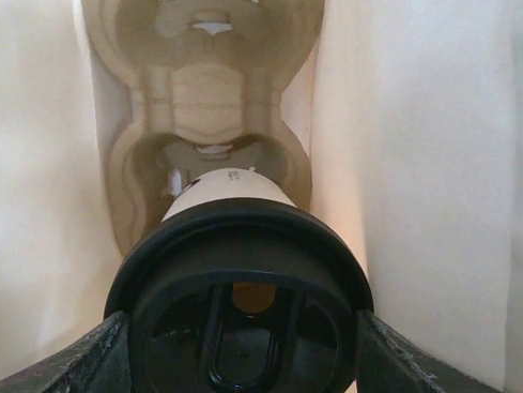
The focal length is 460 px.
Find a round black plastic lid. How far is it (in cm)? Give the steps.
Position in the image: (240, 320)
Edge pixels: (129, 355), (366, 283)
Size in pixels = sqrt((366 - 129)**2 + (355 - 283)**2) = 248 px
True size ~ 7.5 cm
Depth = focal length * true size / size in pixels = 460 * 7.5 / 248 = 13.9 cm
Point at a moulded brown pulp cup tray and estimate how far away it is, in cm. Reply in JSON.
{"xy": [201, 95], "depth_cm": 22.8}
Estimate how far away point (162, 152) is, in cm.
24.1
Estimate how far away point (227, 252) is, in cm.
12.8
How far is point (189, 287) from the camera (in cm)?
12.4
